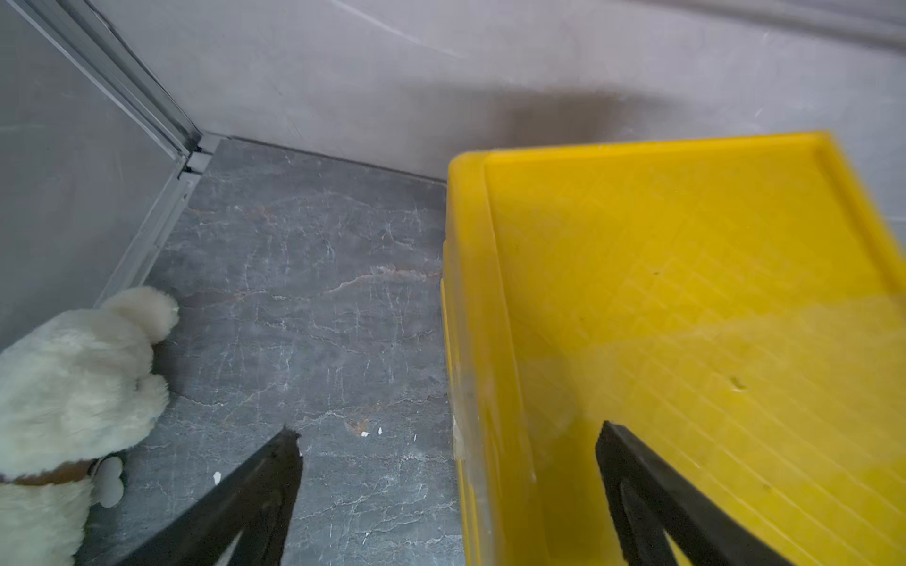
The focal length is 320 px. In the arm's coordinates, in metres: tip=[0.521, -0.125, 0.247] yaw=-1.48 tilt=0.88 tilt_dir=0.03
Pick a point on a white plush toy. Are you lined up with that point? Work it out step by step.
White plush toy: at (83, 395)
Going straight down, the gripper lands at: (434, 427)
Gap right in the picture: about -0.242 m
Gap up in the picture: about 0.020 m
Picture right, in the arm's axes = (cos(yaw), sin(yaw)) = (cos(-1.48), sin(-1.48)) = (0.091, -0.996)
Picture up, in the arm's axes = (-sin(yaw), cos(yaw)) = (0.996, 0.091)
Move = gap right * picture right + gap up * picture up = -0.242 * (0.091, -0.996) + 0.020 * (0.996, 0.091) = (-0.002, 0.243) m
New position = tip + move = (0.521, -0.125) + (-0.002, 0.243) = (0.519, 0.118) m
Length of the move = sqrt((-0.002)^2 + 0.243^2) = 0.243 m
Lined up (within 0.02 m)? 0.243 >= 0.02, so no
